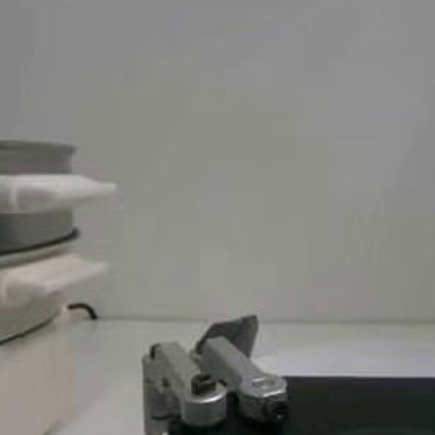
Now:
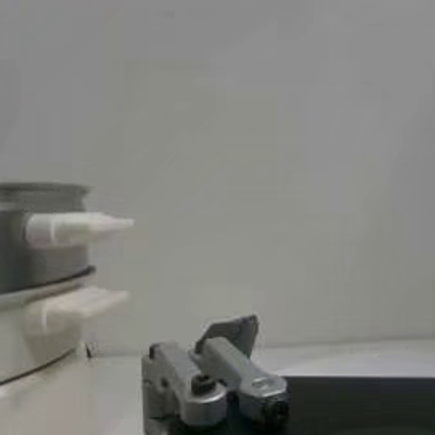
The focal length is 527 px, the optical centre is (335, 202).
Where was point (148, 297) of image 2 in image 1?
[156, 264]
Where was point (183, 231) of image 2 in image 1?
[194, 198]
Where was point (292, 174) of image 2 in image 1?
[310, 142]
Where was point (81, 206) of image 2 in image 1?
[65, 167]
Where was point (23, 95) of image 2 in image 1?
[35, 49]
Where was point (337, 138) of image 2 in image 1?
[360, 106]
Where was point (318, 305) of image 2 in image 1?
[331, 283]
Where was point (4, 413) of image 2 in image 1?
out of view
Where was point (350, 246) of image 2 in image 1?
[369, 222]
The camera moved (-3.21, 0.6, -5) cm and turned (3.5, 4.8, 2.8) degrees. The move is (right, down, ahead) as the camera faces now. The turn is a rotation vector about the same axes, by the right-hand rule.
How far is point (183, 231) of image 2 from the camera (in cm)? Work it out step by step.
In image 1: (194, 198)
Lens distortion: small
Corrected for the turn = (194, 198) rotated by (-3.5, -4.8, -2.8) degrees = (146, 239)
Parallax in x = 146 - 183 = -37 px
Pixels from centre = 146 - 335 = -189 px
Depth = (focal length * move right - pixels from centre * move ahead) / parallax = (527 * (-3.21) - (-189) * (-5)) / (-37) = (-1691.67 - 945) / (-37) = -2636.67 / (-37) = 71.3 cm
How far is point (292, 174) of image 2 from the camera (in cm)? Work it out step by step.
In image 1: (310, 142)
Lens distortion: small
Corrected for the turn = (310, 142) rotated by (-3.5, -4.8, -2.8) degrees = (264, 176)
Parallax in x = 264 - 292 = -28 px
Pixels from centre = 264 - 335 = -71 px
Depth = (focal length * move right - pixels from centre * move ahead) / parallax = (527 * (-3.21) - (-71) * (-5)) / (-28) = (-1691.67 - 355) / (-28) = -2046.67 / (-28) = 73.1 cm
